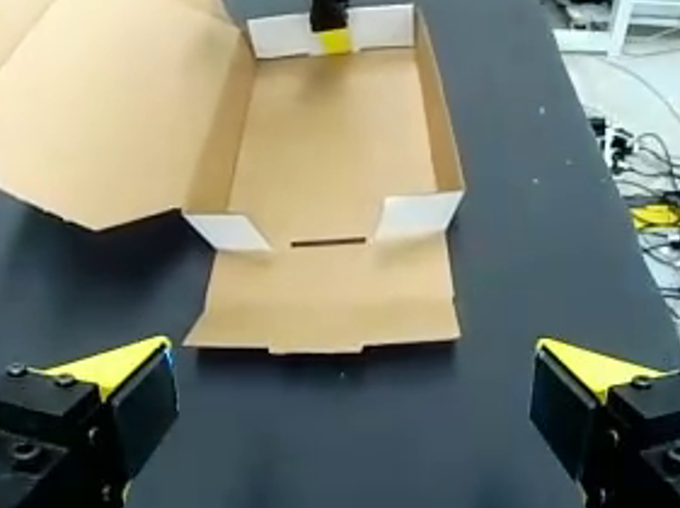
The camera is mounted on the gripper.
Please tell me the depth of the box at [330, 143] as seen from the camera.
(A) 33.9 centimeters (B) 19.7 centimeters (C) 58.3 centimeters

A

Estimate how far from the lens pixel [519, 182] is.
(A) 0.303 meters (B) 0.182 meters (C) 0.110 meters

A

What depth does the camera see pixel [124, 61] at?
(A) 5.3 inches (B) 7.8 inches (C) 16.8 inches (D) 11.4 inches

D

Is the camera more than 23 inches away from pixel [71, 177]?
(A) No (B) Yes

A

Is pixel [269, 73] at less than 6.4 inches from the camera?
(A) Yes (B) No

B

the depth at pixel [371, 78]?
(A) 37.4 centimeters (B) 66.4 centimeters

A

